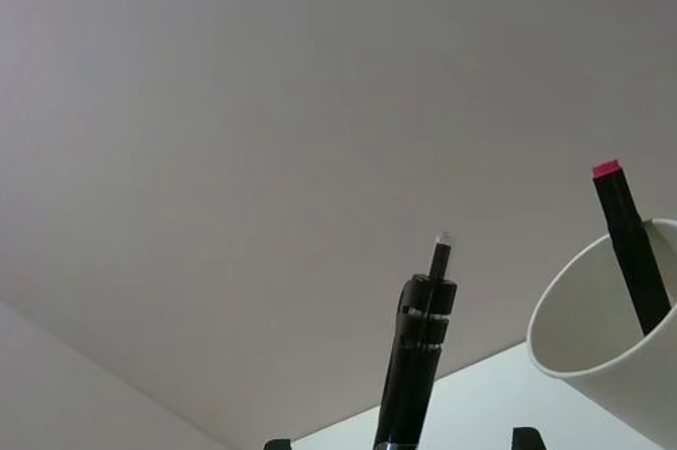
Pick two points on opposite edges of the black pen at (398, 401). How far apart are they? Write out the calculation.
Actual size ~ 1.2 cm
Endpoints: (383, 397), (426, 408)
Apparent size = sqrt((426 - 383)**2 + (408 - 397)**2) = 44 px
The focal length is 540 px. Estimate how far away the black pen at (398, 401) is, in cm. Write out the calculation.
Distance from the camera = focal length * actual size / apparent size = 540 * 1.2 / 44 = 14.7 cm
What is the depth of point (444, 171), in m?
0.379
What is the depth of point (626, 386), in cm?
21.2
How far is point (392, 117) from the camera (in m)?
0.359
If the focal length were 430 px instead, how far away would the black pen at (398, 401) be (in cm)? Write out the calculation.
Distance from the camera = focal length * actual size / apparent size = 430 * 1.2 / 44 = 11.7 cm
